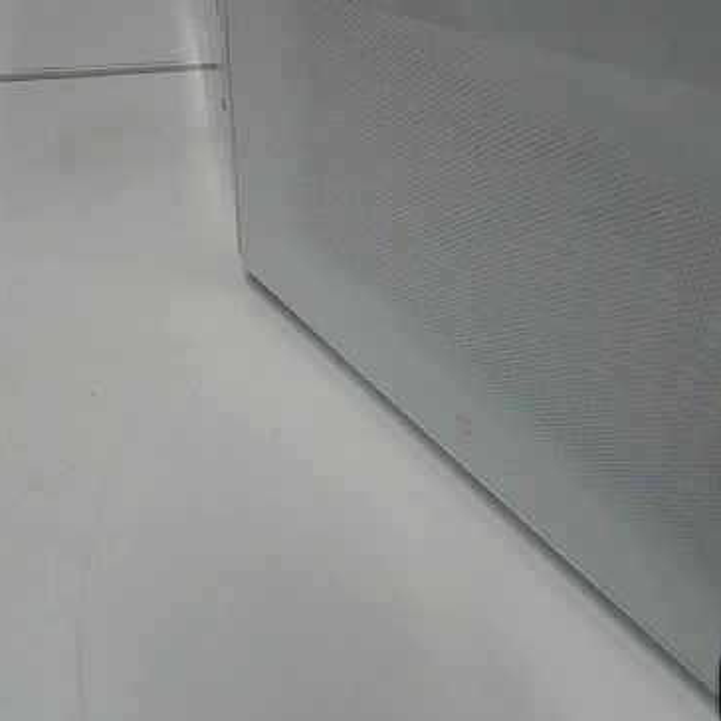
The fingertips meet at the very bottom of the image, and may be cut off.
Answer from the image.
1. Homework: given the wrist camera view, must the robot's hand move up or down to point directly at the white microwave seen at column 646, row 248?
In image space, the end effector points at the white microwave after moving up.
2. Along the approach vector, what's the offset from the TCP to the white microwave?
Only counting the approach direction, the white microwave is forward of the fingertip plane by 18.3cm.
3. Say whether the white microwave is left of the gripper. Reply YES or NO.
NO
